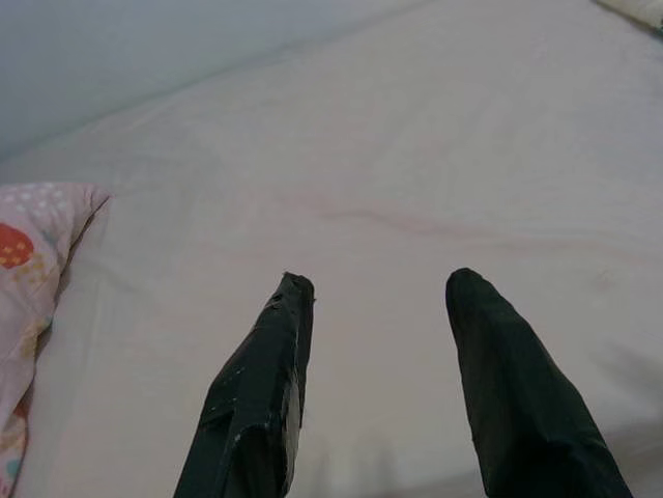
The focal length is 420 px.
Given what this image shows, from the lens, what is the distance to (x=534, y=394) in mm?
65

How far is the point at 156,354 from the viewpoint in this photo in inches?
18.58

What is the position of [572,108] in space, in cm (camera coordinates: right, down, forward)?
(29.5, -17.4, 52.6)

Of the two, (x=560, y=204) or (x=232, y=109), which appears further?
(x=232, y=109)

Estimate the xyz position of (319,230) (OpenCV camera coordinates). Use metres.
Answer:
(-0.019, -0.021, 0.514)

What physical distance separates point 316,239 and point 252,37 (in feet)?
1.867

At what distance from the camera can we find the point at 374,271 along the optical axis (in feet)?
1.478

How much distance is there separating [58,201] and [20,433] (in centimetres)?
34.0

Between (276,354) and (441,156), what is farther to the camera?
(441,156)

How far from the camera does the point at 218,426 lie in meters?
0.062

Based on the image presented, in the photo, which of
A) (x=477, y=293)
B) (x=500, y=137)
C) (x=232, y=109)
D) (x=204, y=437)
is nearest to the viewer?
(x=204, y=437)

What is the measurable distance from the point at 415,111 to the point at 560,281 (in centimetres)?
33.6

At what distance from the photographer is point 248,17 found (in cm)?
83.9

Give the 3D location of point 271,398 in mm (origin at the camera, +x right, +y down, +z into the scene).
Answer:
(-10, 23, 64)

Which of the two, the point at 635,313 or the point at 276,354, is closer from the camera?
the point at 276,354

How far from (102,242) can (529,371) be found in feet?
2.266

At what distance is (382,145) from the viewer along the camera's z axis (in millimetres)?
585

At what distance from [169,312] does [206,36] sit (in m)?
0.607

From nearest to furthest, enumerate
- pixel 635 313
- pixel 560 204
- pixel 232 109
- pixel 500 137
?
pixel 635 313
pixel 560 204
pixel 500 137
pixel 232 109

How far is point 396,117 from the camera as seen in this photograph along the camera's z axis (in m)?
0.620

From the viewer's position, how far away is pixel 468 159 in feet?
1.705

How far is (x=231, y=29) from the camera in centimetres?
84.7

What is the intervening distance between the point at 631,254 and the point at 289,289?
403mm
